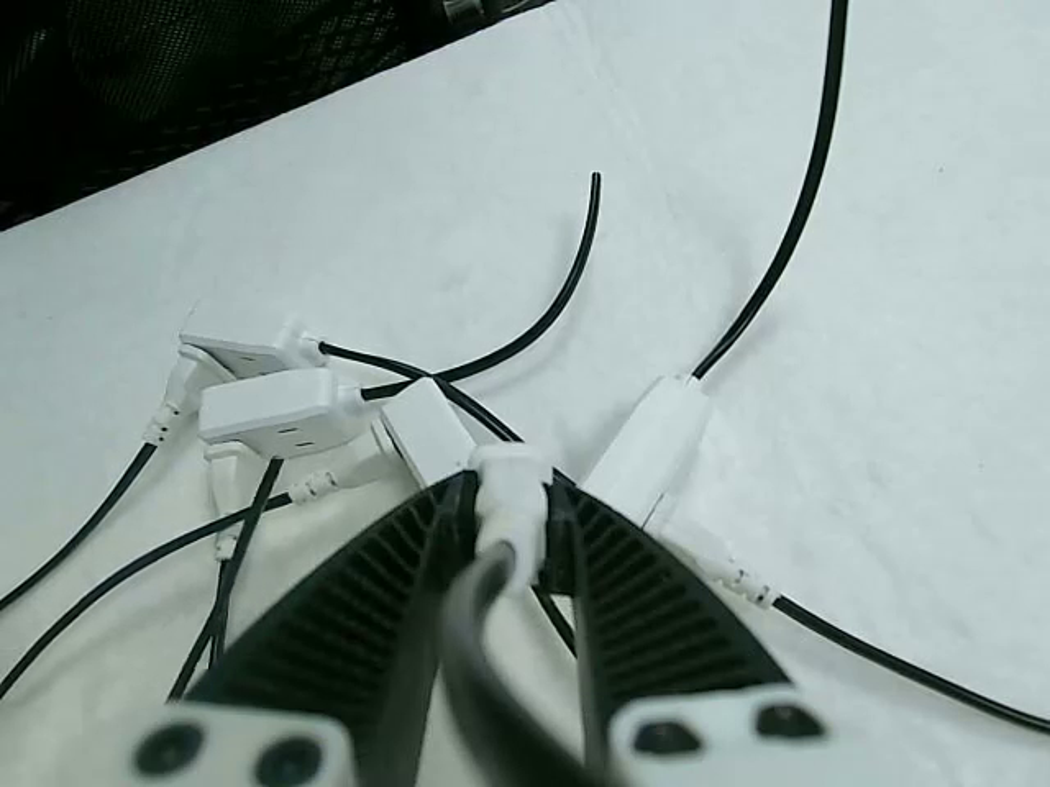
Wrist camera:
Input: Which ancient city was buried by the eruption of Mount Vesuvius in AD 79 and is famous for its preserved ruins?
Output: Pompeii
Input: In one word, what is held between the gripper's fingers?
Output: Plug
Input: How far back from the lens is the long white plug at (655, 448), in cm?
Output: 21.2 centimeters.
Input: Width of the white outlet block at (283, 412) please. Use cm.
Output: 3.0 centimeters.
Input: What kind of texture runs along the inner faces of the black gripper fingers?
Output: Parallel ridges
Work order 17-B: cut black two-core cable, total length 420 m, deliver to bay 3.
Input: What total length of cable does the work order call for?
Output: The work order calls for 420 m of cable.
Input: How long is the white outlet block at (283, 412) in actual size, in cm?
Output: 5.3 centimeters.
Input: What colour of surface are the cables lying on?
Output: A white surface
